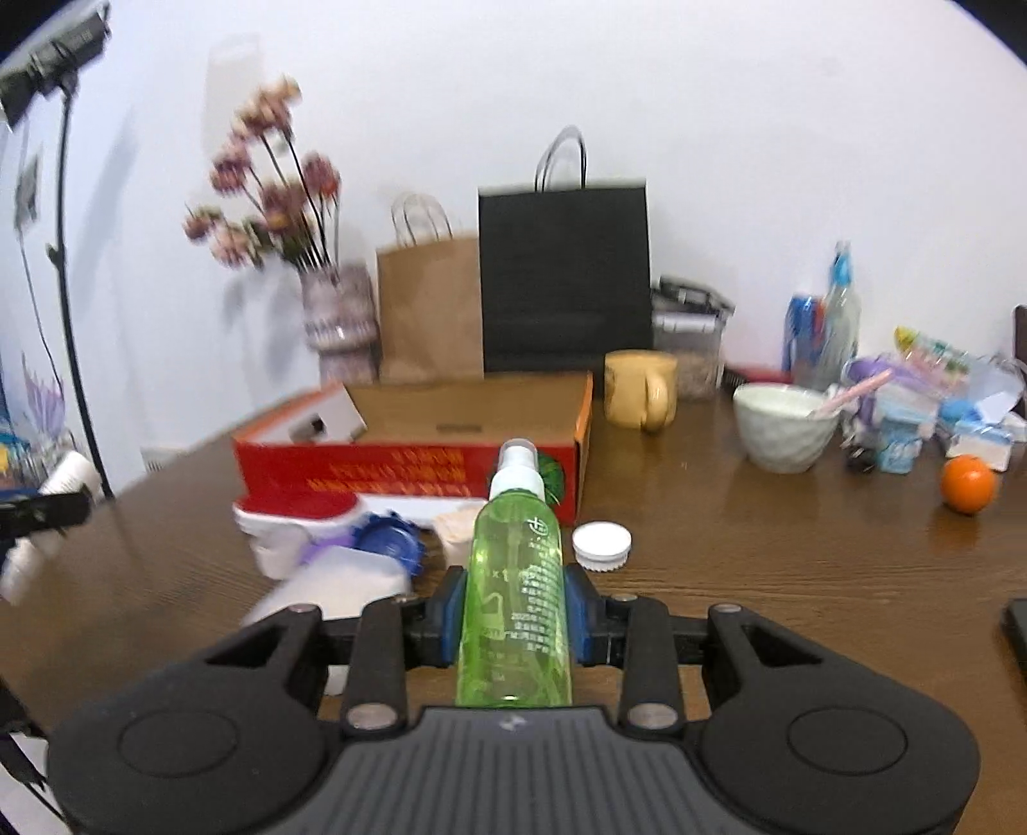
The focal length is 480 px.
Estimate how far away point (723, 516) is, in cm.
37.3
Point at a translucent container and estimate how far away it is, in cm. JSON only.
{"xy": [690, 337], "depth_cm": 65.6}
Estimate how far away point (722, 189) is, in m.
0.638
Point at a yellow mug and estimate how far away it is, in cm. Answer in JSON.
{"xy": [640, 398], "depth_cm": 56.6}
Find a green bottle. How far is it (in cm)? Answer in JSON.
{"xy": [515, 662], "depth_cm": 10.7}
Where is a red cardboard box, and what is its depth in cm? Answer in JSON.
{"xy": [401, 456], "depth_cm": 38.3}
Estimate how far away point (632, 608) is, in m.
0.094
